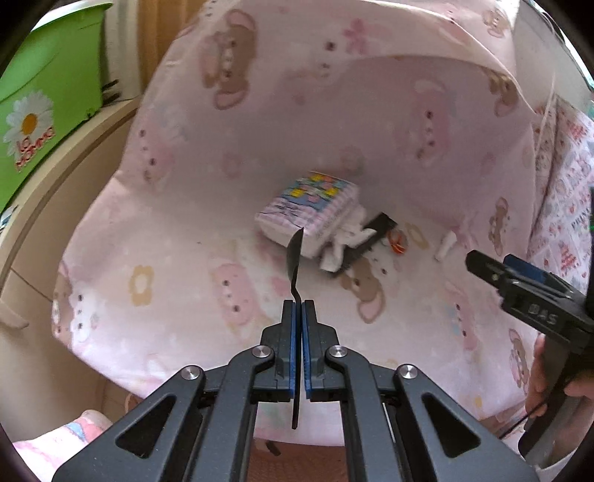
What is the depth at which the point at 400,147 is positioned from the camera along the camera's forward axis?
0.560 feet

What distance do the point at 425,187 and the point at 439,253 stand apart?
7.2 cm

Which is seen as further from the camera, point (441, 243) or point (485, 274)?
point (441, 243)

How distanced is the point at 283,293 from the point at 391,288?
0.092 meters

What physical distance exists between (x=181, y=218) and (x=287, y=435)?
7.40 inches

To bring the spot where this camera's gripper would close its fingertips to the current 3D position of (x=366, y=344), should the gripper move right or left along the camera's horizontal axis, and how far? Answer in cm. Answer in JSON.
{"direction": "right", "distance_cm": 5.2}

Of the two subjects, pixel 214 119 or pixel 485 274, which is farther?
pixel 214 119

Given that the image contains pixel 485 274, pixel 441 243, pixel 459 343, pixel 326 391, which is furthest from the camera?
pixel 441 243

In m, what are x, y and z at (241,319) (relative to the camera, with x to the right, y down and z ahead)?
(-0.037, 0.050, 0.148)

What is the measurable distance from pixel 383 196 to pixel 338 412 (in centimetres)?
19.7

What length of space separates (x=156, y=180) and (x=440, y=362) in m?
0.300

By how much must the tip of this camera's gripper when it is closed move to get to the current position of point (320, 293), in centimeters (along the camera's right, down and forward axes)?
(1.9, 0.0, 3.9)

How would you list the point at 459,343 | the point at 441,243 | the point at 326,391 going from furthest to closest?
the point at 441,243 → the point at 459,343 → the point at 326,391

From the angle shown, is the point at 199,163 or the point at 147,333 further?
the point at 199,163

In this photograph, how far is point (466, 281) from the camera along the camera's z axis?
199 mm

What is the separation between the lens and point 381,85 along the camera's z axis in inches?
5.28

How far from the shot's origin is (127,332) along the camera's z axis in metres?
0.124

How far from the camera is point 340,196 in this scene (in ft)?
0.552

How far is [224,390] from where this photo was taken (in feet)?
0.186

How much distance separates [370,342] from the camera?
152 millimetres

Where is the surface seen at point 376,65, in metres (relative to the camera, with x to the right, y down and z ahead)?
(0.059, -0.134, 0.119)

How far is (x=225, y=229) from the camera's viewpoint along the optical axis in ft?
0.613

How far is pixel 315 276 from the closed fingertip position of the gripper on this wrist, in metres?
0.050

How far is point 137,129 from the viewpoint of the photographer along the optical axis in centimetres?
14.5

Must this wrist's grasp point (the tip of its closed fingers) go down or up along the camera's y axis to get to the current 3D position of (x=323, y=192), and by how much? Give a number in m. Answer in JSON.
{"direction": "up", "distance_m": 0.078}

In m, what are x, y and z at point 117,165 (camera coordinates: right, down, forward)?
(-0.374, -0.172, 0.346)

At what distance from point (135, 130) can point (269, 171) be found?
13.7 cm
